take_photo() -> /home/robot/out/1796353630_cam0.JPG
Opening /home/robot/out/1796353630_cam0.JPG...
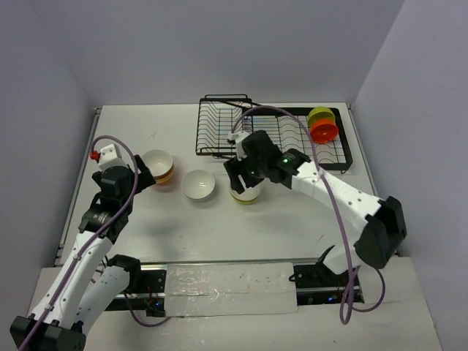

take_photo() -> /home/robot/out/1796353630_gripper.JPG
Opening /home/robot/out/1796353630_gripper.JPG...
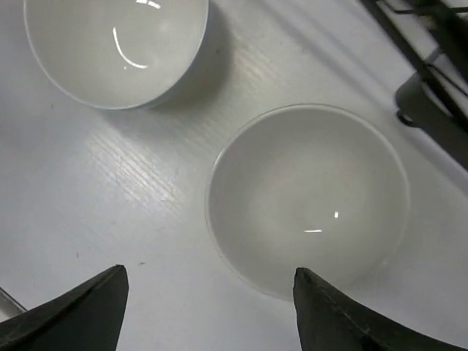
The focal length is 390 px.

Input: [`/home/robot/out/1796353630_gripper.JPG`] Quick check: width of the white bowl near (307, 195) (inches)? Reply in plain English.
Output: 4.5 inches
